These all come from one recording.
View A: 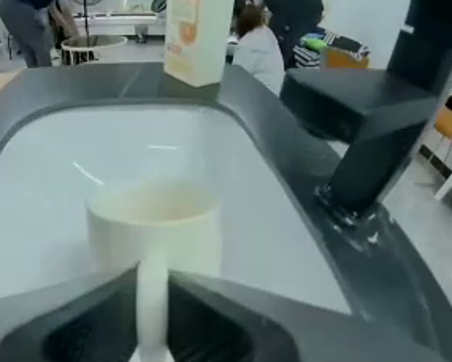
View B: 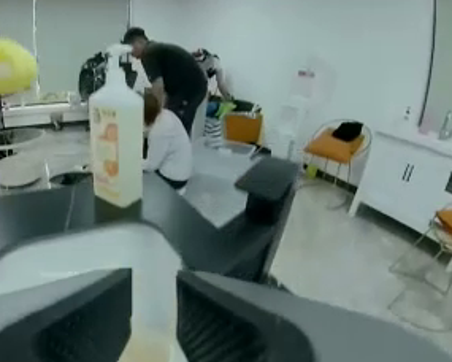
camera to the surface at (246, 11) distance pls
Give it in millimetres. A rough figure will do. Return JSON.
{"estimate_mm": 2940}
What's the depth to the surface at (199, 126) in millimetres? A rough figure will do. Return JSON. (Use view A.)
{"estimate_mm": 308}
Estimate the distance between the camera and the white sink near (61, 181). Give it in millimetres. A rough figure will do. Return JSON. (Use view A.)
{"estimate_mm": 203}
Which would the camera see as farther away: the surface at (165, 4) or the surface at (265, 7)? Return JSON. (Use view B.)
{"estimate": "surface at (165, 4)"}
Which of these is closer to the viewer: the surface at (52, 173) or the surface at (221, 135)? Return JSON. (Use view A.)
{"estimate": "surface at (52, 173)"}
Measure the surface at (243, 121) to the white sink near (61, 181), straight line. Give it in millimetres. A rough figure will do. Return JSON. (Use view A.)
{"estimate_mm": 231}
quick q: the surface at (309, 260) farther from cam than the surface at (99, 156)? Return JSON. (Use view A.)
{"estimate": false}
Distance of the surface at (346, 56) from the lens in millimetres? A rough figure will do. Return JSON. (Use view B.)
{"estimate_mm": 2294}
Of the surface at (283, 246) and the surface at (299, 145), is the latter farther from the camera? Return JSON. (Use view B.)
{"estimate": true}
